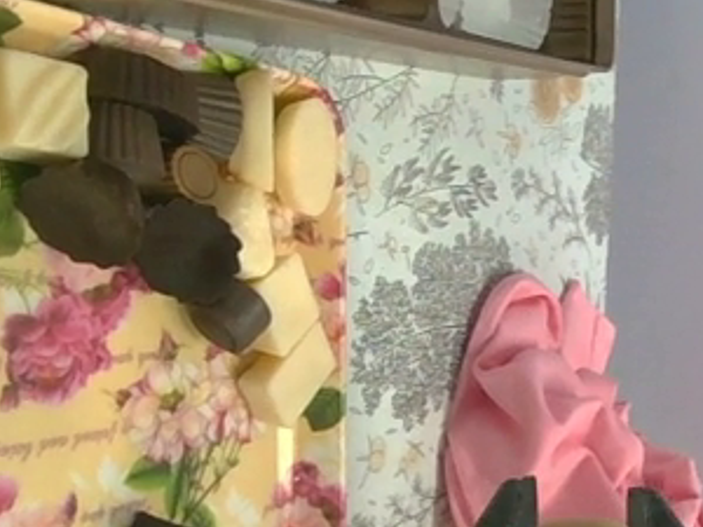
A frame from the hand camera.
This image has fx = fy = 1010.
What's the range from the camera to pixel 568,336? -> 22.9 in
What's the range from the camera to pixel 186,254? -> 12.1 in
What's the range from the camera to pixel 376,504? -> 17.2 in
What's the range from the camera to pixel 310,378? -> 14.4 in
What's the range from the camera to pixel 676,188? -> 28.0 in
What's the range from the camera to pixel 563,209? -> 23.6 in
